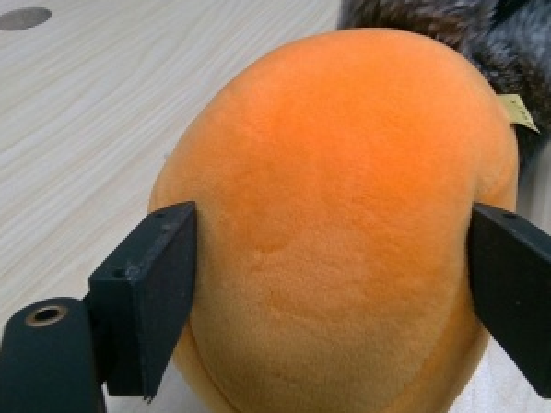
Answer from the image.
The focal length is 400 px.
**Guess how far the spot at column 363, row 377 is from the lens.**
Approximately 83 mm.

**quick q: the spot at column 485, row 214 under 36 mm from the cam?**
no

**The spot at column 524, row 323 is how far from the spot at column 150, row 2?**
roughly 430 mm

